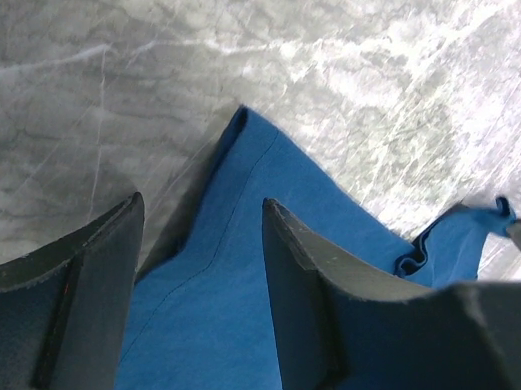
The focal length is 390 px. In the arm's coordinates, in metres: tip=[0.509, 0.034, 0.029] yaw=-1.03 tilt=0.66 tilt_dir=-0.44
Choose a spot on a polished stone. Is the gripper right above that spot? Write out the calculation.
Polished stone: at (98, 36)
Spot straight below the gripper: (182, 185)
Error right in the image ≈ -0.026 m
Error up in the image ≈ 0.063 m
Image right, in the arm's axes = (cos(yaw), sin(yaw)) = (cos(-1.03), sin(-1.03)) = (0.515, -0.857)
Image up, in the arm's axes = (-sin(yaw), cos(yaw)) = (0.857, 0.515)
Move = error right × image right + error up × image up = -0.026 × (0.515, -0.857) + 0.063 × (0.857, 0.515) = (0.041, 0.055) m
New position = tip + move = (0.509, 0.034) + (0.041, 0.055) = (0.550, 0.089) m
Distance to move = √(0.041² + 0.055²) = 0.069 m
Lined up (within 0.02 m)? 0.069 ≥ 0.02, so no
